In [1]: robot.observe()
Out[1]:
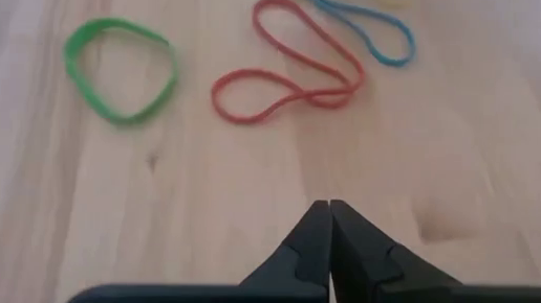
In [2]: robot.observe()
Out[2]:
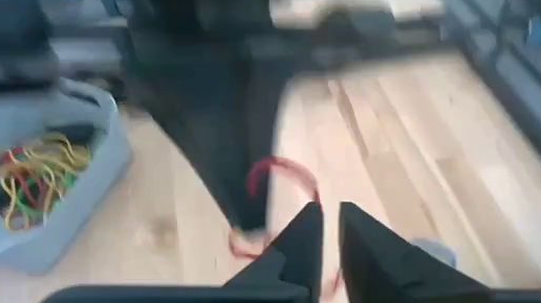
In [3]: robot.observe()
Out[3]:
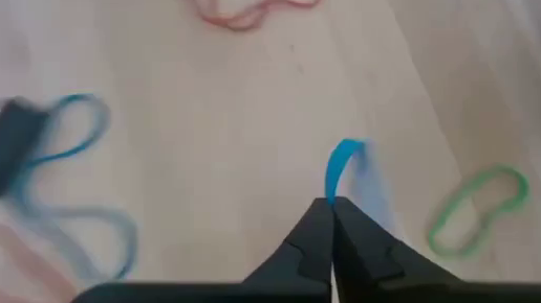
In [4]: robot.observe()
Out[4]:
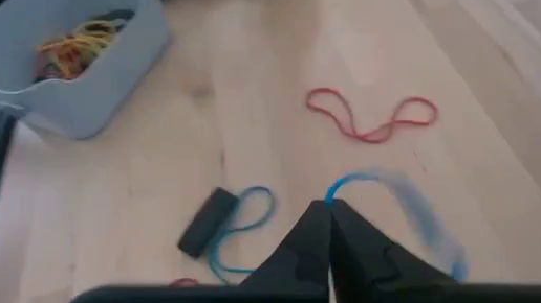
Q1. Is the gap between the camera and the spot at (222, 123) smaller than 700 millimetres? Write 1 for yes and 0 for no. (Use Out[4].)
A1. 1

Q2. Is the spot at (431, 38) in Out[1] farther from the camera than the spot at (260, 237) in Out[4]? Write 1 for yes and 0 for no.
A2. 0

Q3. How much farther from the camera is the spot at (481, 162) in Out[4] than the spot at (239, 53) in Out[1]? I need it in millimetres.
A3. 79

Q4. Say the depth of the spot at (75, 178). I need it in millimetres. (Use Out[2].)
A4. 392

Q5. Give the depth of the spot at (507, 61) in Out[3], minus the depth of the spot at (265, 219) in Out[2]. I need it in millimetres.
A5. 72

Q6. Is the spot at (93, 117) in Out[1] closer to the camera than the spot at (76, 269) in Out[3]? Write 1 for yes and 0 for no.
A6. 1

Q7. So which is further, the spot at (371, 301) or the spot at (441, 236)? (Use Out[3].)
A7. spot at (441, 236)

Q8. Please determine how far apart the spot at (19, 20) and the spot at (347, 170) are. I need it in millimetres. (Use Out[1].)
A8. 184

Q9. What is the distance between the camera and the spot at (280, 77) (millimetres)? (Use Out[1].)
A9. 176

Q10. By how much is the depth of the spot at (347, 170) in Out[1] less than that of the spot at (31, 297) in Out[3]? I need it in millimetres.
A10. 33

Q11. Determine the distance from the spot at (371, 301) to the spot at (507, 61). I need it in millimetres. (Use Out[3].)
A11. 223

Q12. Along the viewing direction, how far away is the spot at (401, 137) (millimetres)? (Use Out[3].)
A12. 204

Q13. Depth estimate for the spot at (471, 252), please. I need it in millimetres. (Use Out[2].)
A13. 364

